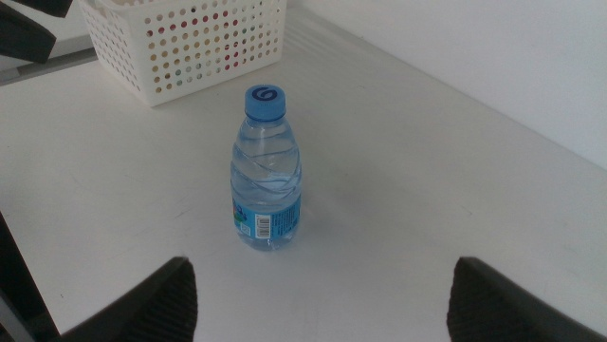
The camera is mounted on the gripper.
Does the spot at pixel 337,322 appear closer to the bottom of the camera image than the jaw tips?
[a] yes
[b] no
a
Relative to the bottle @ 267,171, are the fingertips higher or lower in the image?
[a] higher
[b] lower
b
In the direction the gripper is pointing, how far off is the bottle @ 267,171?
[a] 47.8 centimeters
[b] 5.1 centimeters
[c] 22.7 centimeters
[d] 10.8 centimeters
c
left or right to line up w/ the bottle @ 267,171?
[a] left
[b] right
a
